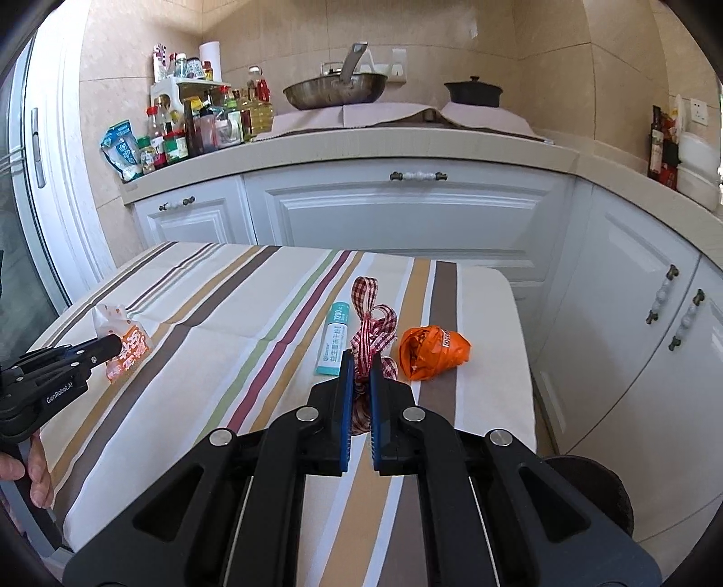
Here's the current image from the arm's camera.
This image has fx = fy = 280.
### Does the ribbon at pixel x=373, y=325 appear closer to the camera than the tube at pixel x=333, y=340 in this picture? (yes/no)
yes

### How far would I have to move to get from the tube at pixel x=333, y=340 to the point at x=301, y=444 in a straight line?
0.191 m

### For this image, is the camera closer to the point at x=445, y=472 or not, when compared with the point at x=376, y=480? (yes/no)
yes

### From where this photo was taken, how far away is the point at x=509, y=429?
0.171 m

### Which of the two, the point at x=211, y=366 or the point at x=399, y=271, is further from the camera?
the point at x=399, y=271

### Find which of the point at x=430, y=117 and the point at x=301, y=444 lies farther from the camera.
the point at x=430, y=117

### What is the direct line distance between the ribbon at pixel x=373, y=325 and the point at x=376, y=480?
0.109 m

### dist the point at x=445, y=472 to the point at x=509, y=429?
0.162 m

